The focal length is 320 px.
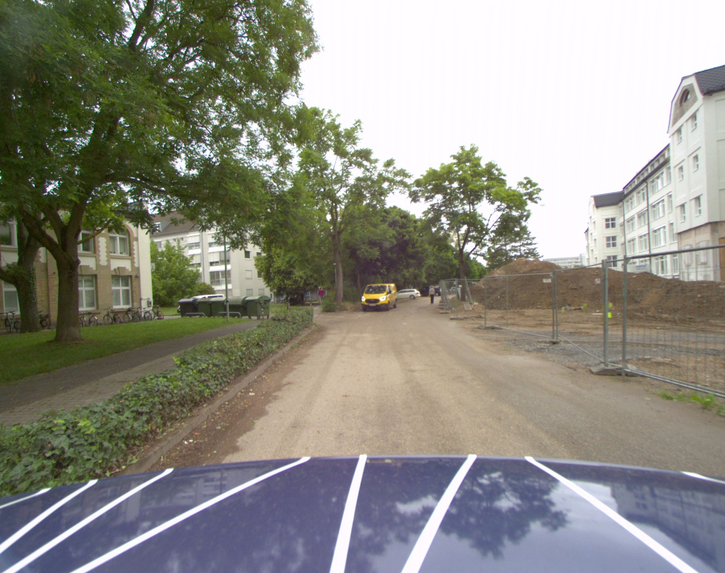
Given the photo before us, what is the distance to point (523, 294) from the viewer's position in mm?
20645

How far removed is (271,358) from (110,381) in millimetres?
2972

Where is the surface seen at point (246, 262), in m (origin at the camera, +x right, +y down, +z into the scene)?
(-18.44, -3.71, 51.60)

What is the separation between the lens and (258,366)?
644 centimetres

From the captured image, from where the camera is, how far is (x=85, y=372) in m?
6.91

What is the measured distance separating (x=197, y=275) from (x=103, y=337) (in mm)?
28798

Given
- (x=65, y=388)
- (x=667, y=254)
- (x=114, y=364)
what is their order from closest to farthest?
(x=65, y=388) < (x=114, y=364) < (x=667, y=254)

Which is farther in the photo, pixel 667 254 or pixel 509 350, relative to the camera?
pixel 667 254

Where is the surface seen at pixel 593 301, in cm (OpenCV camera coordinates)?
(1245, 82, 1739)

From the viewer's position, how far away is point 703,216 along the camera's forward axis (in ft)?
95.3

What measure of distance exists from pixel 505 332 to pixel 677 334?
486 centimetres

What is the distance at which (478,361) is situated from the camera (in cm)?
741

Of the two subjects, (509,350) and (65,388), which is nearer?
(65,388)

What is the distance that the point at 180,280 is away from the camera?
38501 mm

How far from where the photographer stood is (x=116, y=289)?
22.1 meters

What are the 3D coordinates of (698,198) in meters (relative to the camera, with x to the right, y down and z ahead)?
(31.43, -8.18, 30.32)

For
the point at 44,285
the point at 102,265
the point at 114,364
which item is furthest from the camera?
the point at 102,265

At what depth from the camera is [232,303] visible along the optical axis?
65.0 feet

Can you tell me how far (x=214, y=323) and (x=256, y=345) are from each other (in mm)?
11272

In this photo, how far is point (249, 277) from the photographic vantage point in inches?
2054

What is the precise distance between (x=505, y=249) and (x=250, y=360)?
8175 centimetres

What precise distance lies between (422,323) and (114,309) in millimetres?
20730

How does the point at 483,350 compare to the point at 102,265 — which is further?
the point at 102,265
